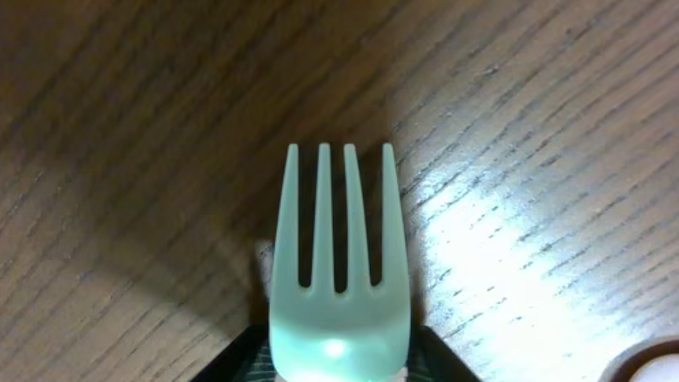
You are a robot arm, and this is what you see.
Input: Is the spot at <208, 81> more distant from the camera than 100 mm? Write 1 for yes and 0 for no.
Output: 0
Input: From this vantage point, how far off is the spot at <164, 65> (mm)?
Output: 67 mm
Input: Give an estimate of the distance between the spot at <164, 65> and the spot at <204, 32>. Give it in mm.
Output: 8 mm
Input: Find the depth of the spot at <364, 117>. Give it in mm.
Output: 72 mm
